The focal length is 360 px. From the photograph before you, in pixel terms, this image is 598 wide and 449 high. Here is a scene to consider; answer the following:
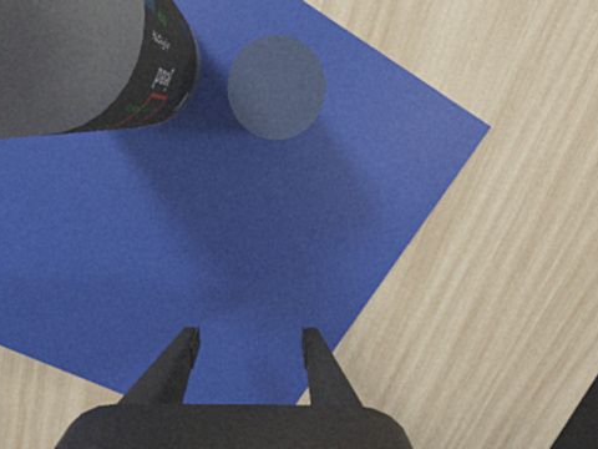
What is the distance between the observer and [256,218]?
206 mm

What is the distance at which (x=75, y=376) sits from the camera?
0.732 ft

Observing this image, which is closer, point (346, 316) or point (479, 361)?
point (346, 316)

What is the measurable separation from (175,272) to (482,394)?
0.232 metres

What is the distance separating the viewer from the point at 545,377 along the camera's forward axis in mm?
269

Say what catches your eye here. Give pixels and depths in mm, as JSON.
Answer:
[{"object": "cylinder", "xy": [277, 86], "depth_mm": 122}, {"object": "bottle", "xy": [31, 64], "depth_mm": 60}]

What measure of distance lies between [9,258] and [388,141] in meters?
0.229

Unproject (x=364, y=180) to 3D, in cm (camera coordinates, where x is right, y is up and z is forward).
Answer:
(3.7, 2.5, 20.8)

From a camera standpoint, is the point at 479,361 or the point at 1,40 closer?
the point at 1,40

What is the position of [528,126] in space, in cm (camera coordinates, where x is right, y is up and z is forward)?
(12.8, 5.5, 21.3)

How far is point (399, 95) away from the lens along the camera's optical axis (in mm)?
197

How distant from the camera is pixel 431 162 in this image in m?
0.210

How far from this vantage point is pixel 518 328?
0.832ft

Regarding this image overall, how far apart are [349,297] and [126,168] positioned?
6.05 inches

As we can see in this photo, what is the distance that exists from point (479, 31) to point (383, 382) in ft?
0.725

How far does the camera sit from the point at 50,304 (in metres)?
0.205

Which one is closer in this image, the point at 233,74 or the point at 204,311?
the point at 233,74

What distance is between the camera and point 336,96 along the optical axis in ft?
0.633
